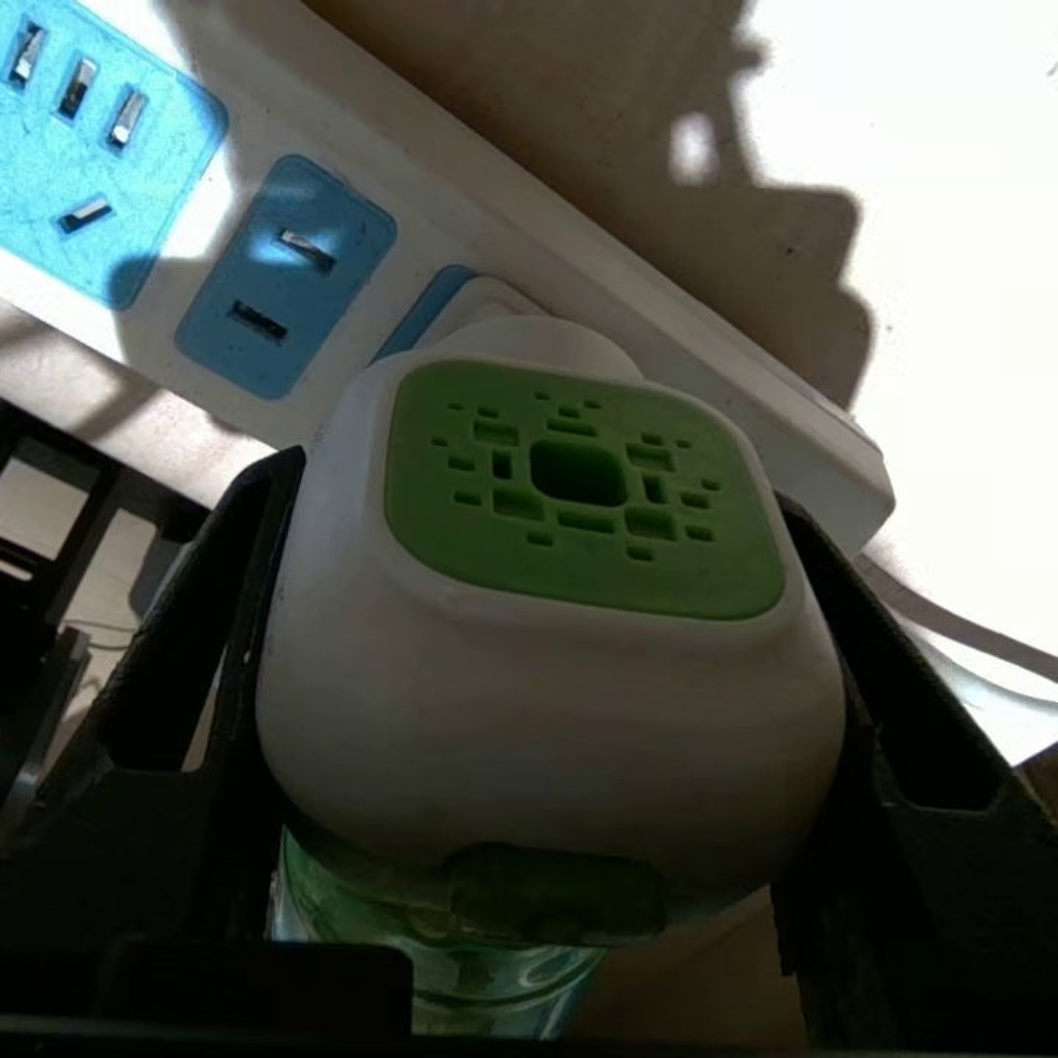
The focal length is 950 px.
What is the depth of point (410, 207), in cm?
12.5
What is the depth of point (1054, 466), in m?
0.196
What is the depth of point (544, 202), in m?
0.138
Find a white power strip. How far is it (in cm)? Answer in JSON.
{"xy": [321, 105], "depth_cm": 11.8}
